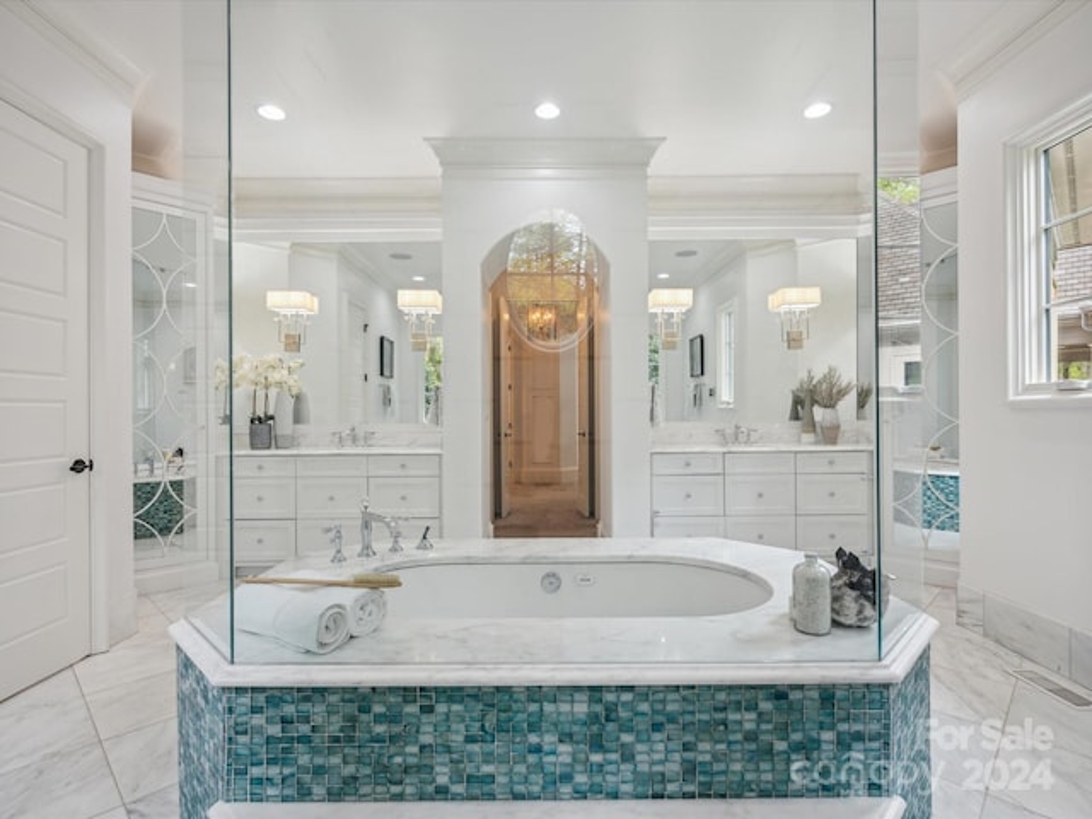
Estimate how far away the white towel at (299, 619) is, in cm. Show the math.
Opposite edges: (235, 614), (349, 624)
Physical size ≈ 27.7 cm
Size in the image = sqrt((349 - 235)^2 + (624 - 614)^2) = 114 px
Focal length ≈ 570 px
Distance = focal length * physical size / size in the image = 570 * 27.7 / 114 = 138.5 cm
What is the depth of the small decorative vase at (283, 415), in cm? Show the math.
Opposite edges: (284, 390), (283, 448)
Physical size ≈ 22.1 cm
Size in the image = sqrt((284 - 283)^2 + (448 - 390)^2) = 58 px
Distance = focal length * physical size / size in the image = 570 * 22.1 / 58 = 217.2 cm
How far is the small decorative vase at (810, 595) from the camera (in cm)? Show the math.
Opposite edges: (811, 553), (811, 636)
Physical size ≈ 20.7 cm
Size in the image = 636 - 553 = 83 px
Distance = focal length * physical size / size in the image = 570 * 20.7 / 83 = 142.2 cm
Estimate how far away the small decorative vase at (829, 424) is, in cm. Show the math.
Opposite edges: (829, 407), (829, 445)
Physical size ≈ 13.8 cm
Size in the image = 445 - 407 = 38 px
Distance = focal length * physical size / size in the image = 570 * 13.8 / 38 = 207.0 cm
